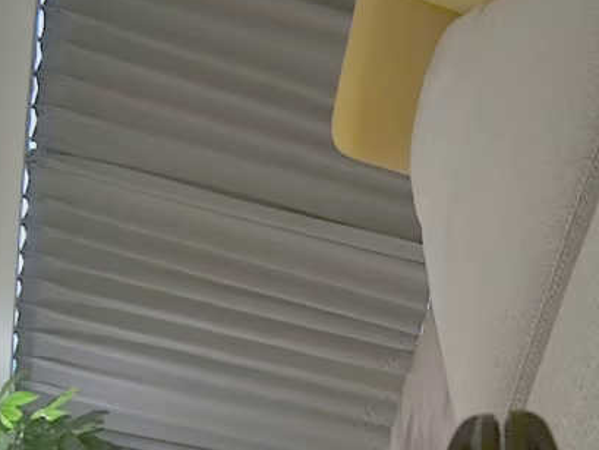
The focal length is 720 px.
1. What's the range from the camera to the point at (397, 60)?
It's about 281.9 cm away.
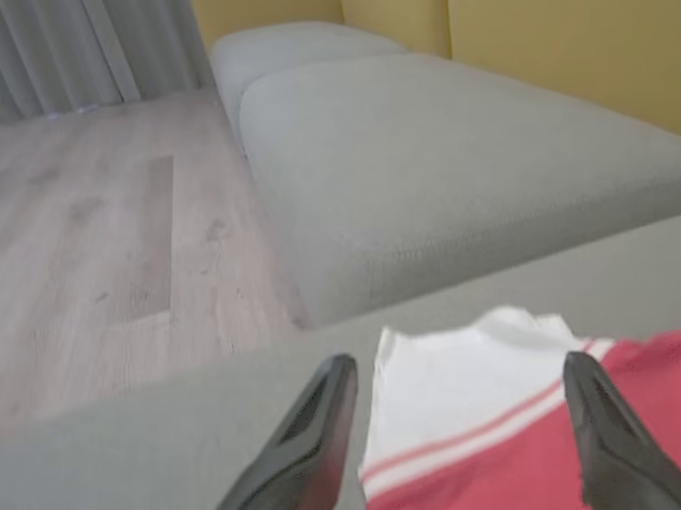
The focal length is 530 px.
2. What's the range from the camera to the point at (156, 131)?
It's about 267.1 cm away.
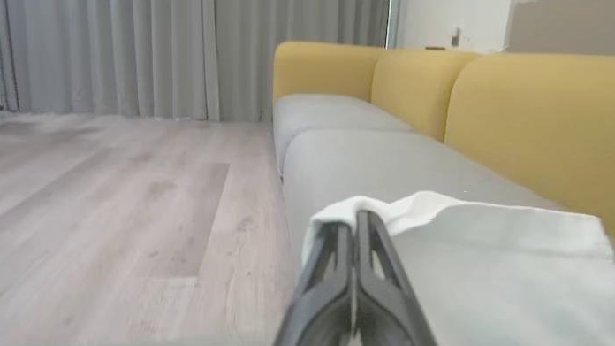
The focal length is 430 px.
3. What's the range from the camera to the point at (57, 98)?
It's about 354.6 cm away.
